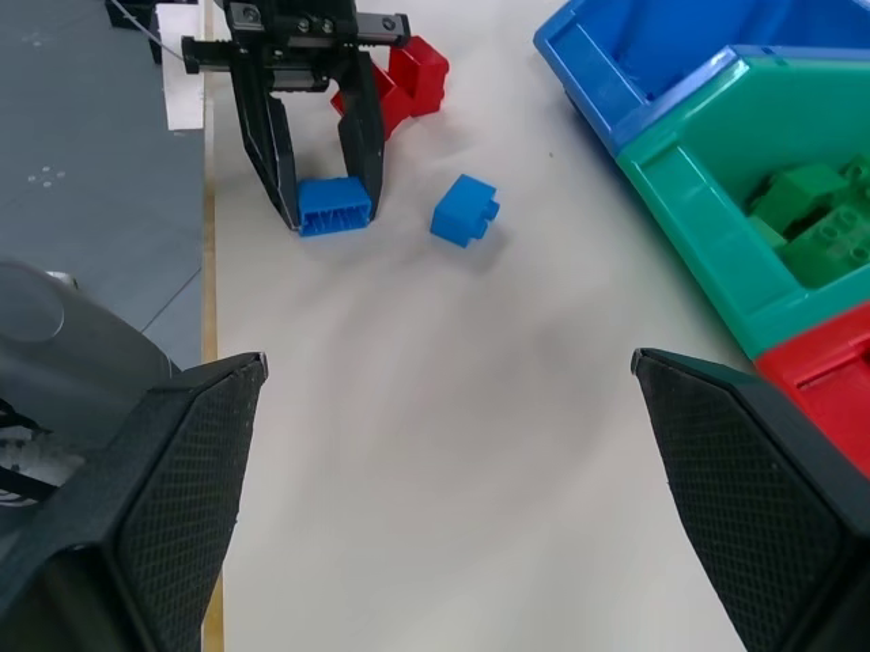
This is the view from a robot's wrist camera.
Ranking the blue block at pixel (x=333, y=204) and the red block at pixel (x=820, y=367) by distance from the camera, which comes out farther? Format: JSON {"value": "blue block"}
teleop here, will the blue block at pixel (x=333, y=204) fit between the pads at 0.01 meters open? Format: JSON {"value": false}
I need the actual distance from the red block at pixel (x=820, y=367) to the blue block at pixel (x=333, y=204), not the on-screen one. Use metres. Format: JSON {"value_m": 0.196}
